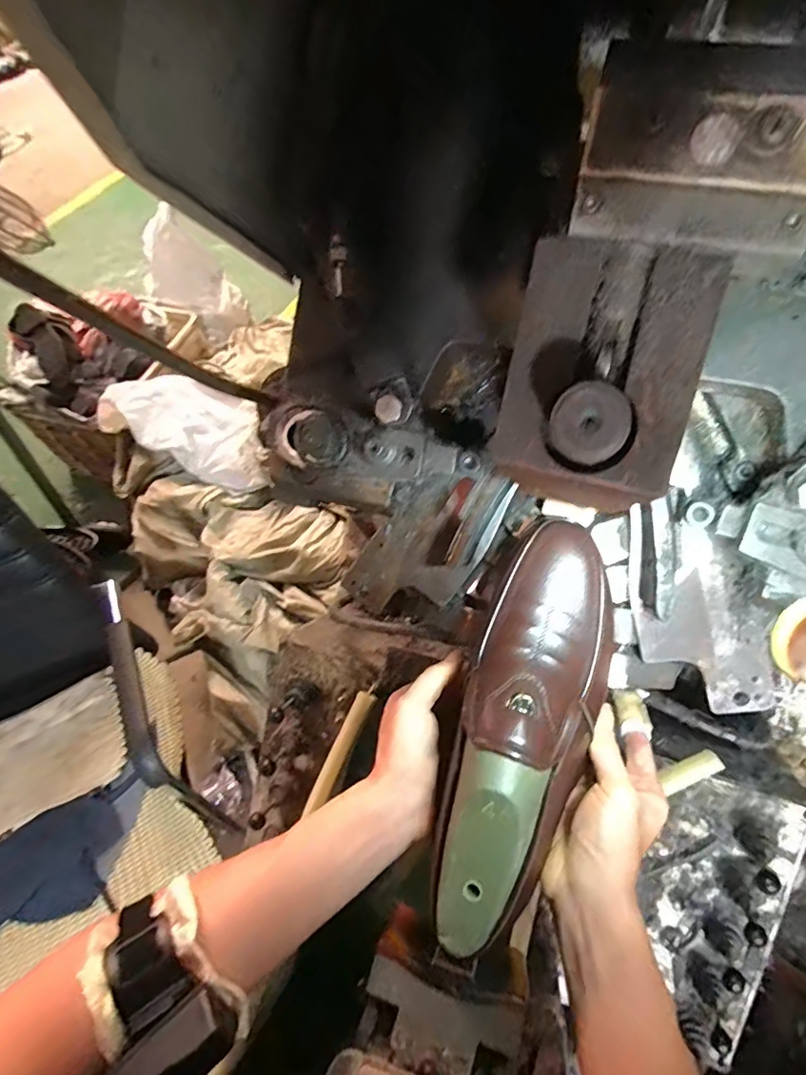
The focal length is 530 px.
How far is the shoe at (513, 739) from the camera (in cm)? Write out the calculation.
Edges: (560, 520), (480, 957)
Actual span across the view ≈ 31.5 cm
Apparent span = sqrt((560 - 480)^2 + (957 - 520)^2) = 444 px
Depth = focal length * actual span / apparent span = 530 * 31.5 / 444 = 37.6 cm
